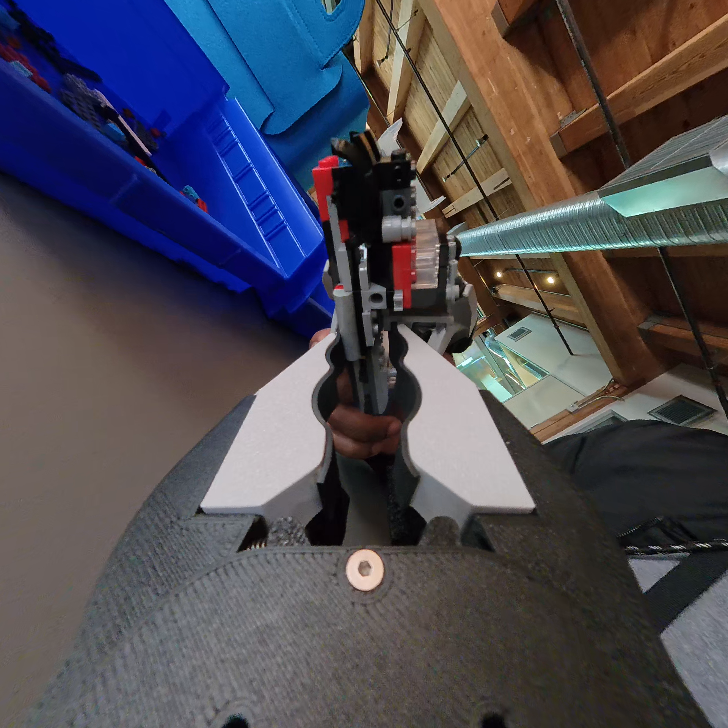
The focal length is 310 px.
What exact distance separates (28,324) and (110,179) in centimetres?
8.9

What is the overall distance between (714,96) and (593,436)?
3.300m

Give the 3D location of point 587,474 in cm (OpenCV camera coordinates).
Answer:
(22.9, 11.3, 31.3)

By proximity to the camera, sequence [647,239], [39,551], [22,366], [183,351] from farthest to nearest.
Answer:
[647,239]
[183,351]
[22,366]
[39,551]

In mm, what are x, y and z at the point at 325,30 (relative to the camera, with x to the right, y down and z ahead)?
(-52, -445, 408)

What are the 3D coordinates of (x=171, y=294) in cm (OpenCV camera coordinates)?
(-13.5, -4.9, 21.3)

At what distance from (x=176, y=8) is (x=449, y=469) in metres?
0.641

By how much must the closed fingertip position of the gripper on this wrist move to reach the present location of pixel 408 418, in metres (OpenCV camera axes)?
(0.013, 0.032, -0.061)

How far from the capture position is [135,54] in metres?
0.312

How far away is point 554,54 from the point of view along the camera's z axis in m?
2.929

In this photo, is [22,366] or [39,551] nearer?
[39,551]

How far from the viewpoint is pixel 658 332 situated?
349.7 cm

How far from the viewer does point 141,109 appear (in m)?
0.347

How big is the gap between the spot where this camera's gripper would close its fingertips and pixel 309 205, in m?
0.491

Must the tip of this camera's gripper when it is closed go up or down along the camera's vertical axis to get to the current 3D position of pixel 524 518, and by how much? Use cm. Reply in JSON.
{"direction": "down", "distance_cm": 4.7}

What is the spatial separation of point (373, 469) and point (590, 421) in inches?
184.42

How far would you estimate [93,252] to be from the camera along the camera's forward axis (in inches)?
6.85

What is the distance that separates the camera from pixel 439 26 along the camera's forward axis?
3038mm

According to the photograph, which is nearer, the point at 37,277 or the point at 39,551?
the point at 39,551

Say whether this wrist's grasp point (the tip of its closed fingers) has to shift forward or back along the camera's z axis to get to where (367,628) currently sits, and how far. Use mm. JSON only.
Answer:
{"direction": "back", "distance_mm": 108}

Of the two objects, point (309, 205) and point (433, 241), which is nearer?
point (433, 241)

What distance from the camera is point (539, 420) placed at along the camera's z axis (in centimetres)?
453.2

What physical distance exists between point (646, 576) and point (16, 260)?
39.4 centimetres

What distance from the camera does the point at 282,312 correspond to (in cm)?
32.7

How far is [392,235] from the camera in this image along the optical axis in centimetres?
11.2

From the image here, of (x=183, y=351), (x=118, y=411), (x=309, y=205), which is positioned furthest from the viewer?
(x=309, y=205)

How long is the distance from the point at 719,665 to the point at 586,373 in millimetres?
5642
